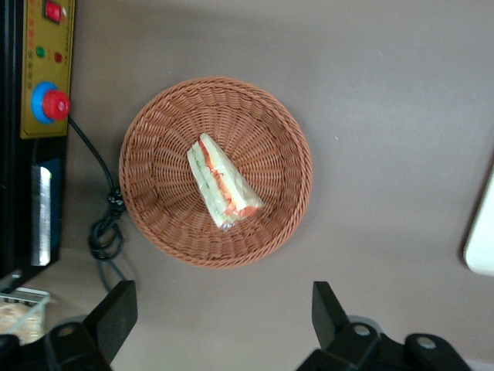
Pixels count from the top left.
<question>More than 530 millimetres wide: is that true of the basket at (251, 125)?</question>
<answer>No</answer>
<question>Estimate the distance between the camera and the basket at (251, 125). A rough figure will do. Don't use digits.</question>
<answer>Four hundred sixty-nine millimetres</answer>
